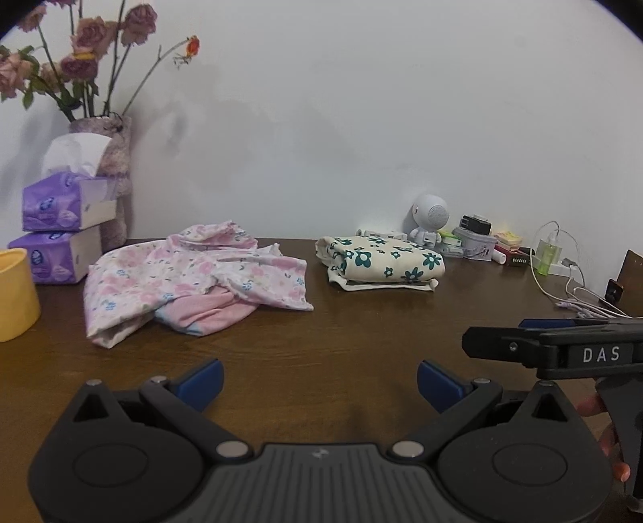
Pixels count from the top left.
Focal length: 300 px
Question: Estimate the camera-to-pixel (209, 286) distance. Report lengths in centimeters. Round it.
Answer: 28 centimetres

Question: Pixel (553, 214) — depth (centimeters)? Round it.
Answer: 79 centimetres

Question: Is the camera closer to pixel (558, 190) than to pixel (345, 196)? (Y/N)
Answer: N

